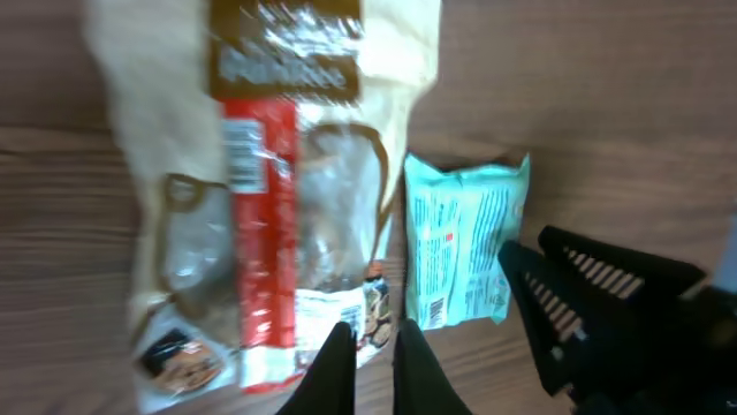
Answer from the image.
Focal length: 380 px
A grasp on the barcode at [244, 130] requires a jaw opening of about 1.5cm.
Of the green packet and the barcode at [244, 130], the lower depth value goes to the barcode.
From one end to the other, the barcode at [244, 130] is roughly 3.2cm.
